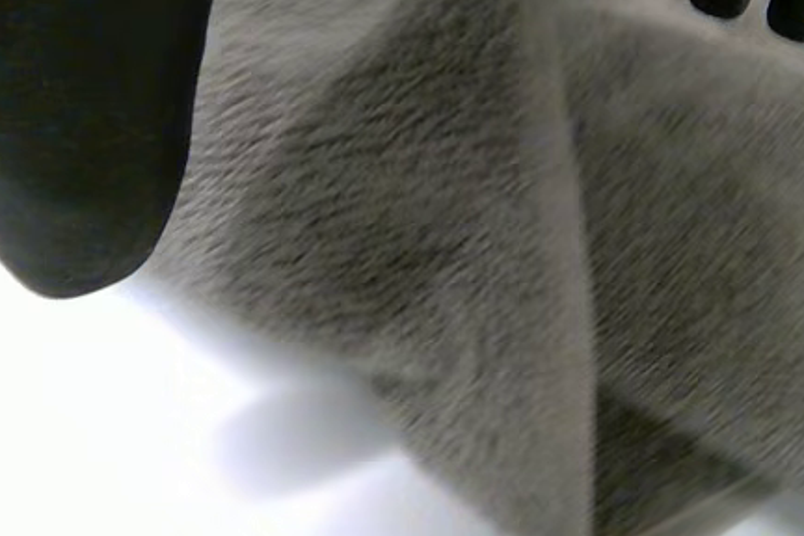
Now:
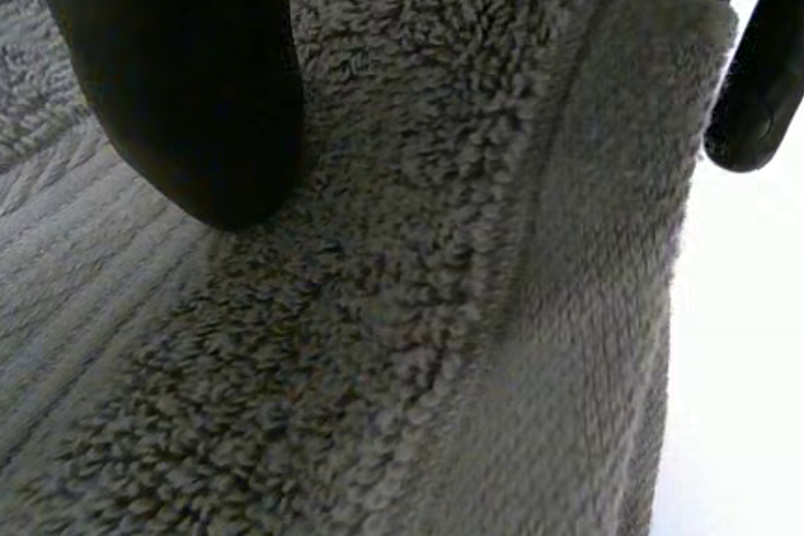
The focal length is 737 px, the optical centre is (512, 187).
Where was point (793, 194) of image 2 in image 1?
out of view
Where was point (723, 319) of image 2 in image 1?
out of view
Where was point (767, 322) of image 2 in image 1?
out of view
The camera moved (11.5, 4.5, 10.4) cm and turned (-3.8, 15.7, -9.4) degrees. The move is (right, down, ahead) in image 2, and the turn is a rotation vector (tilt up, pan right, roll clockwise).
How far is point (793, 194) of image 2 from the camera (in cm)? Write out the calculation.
Match in image 1: out of view, so can't triangulate
Depth by eye ≈ 35.9 cm
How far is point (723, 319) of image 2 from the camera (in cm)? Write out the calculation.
Match in image 1: out of view, so can't triangulate
Depth by eye ≈ 30.2 cm
